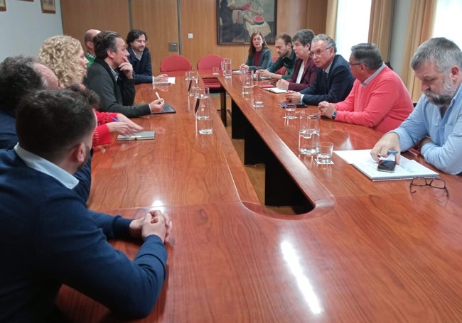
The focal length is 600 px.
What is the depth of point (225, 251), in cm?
218.1
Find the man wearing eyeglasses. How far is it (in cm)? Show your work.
Pixel: (372, 94)
Edge pixels: (364, 44), (376, 129)
Span in pixels = √((376 - 364)² + (129 - 44)²) = 86 px
Real span ≈ 51.9 cm
Distance from the camera = focal length · real span / span in pixels = 600 · 51.9 / 86 = 362.1 cm
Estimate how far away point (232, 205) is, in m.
2.454
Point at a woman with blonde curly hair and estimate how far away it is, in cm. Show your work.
Pixel: (75, 72)
Edge pixels: (48, 38), (119, 133)
Span in pixels = √((119 - 48)² + (133 - 38)²) = 119 px
Real span ≈ 66.4 cm
Distance from the camera = focal length · real span / span in pixels = 600 · 66.4 / 119 = 334.8 cm
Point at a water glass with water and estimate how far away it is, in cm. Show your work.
Pixel: (308, 130)
Edge pixels: (307, 154), (310, 108)
Span in pixels = √((310 - 307)² + (154 - 108)²) = 46 px
Real span ≈ 23.8 cm
Distance from the camera = focal length · real span / span in pixels = 600 · 23.8 / 46 = 310.4 cm
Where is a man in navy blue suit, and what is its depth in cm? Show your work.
Pixel: (325, 75)
Edge pixels: (317, 104), (334, 41)
Span in pixels = √((334 - 317)² + (104 - 41)²) = 65 px
Real span ≈ 46.7 cm
Distance from the camera = focal length · real span / span in pixels = 600 · 46.7 / 65 = 431.1 cm
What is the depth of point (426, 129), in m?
3.121
